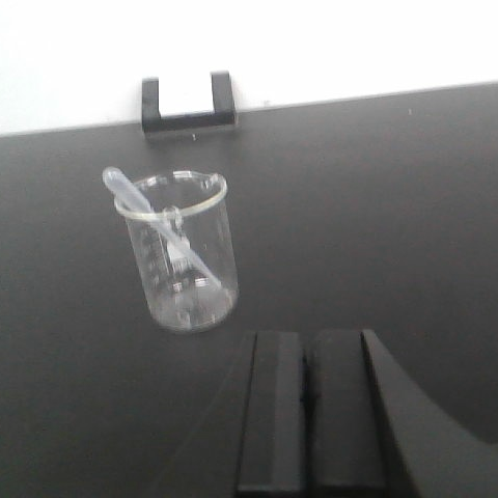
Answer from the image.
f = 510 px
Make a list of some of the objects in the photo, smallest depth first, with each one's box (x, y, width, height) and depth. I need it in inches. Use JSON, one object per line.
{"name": "clear glass beaker", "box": [115, 171, 123, 162], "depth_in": 14.3}
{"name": "black U-shaped bracket", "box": [141, 72, 96, 65], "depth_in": 32.6}

